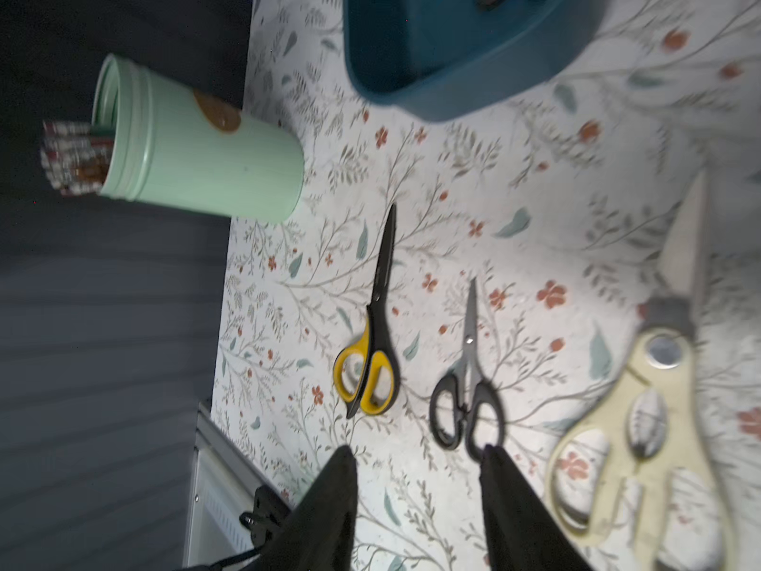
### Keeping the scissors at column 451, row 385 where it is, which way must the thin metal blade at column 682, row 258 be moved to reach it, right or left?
Left.

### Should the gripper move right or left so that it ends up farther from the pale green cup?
Right.

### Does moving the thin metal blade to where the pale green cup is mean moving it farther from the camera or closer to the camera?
Farther.

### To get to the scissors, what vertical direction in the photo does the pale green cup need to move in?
Down.

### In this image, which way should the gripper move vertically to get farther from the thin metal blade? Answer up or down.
Down.

